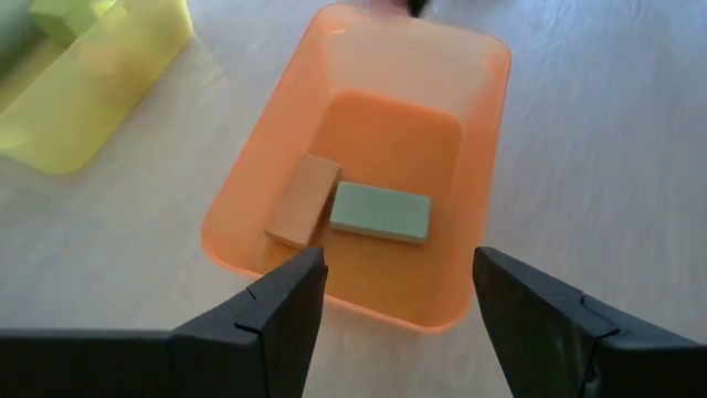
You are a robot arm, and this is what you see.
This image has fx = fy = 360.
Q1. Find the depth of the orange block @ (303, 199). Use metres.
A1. 0.224 metres

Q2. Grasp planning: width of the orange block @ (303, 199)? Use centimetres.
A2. 2.6 centimetres

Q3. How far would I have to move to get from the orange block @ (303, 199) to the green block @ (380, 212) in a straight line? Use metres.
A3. 0.049 metres

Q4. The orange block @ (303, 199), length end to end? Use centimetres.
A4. 6.0 centimetres

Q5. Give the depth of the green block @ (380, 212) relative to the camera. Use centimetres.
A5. 22.2 centimetres

